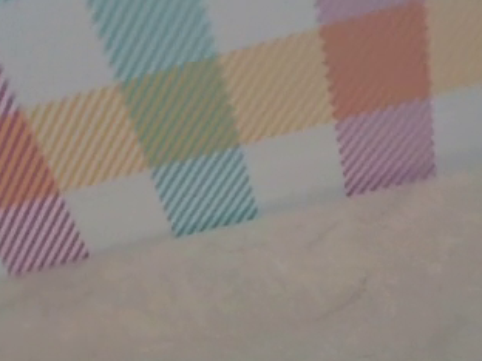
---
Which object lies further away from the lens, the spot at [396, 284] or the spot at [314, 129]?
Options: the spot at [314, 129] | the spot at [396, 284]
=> the spot at [314, 129]
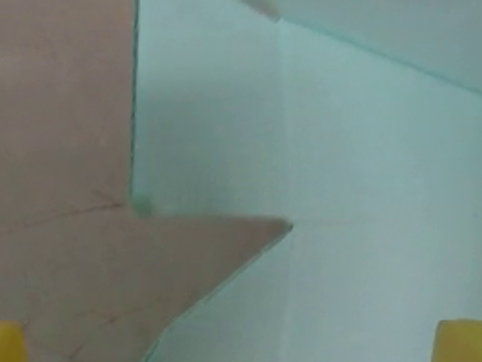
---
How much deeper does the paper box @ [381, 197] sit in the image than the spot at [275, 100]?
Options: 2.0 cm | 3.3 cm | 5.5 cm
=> 3.3 cm
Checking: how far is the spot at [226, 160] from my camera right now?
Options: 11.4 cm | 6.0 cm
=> 11.4 cm
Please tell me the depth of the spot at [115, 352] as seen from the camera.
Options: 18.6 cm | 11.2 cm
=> 18.6 cm
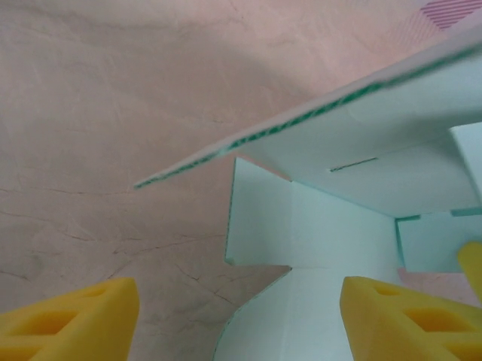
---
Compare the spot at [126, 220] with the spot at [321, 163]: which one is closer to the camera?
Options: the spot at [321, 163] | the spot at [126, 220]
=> the spot at [321, 163]
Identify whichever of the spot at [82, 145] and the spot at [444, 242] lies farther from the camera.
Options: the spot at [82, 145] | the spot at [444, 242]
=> the spot at [444, 242]
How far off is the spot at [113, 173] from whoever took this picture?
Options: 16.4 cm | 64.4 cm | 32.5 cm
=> 16.4 cm
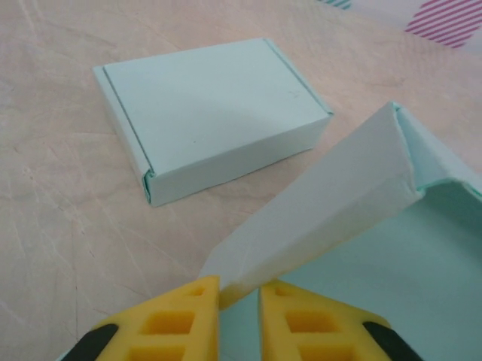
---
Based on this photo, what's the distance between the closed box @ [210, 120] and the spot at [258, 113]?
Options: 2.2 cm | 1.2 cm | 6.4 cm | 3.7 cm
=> 3.7 cm
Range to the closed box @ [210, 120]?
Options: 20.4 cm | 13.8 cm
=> 20.4 cm
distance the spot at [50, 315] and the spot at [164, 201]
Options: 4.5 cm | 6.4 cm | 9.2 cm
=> 9.2 cm
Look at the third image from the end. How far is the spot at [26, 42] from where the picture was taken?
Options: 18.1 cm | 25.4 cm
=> 18.1 cm
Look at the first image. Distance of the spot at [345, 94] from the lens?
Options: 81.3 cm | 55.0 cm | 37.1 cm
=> 55.0 cm
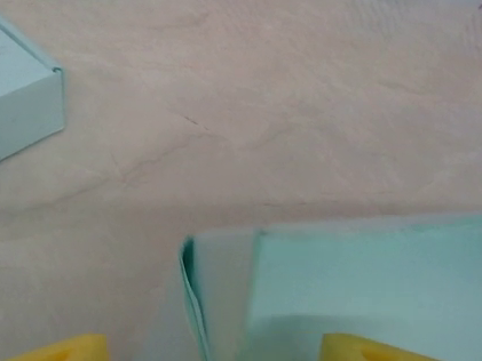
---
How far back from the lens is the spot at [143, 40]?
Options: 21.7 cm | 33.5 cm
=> 33.5 cm
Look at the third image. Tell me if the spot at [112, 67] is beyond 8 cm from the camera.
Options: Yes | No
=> Yes
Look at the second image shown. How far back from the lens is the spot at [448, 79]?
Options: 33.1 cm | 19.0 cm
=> 19.0 cm
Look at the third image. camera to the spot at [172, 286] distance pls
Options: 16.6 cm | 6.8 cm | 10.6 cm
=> 16.6 cm
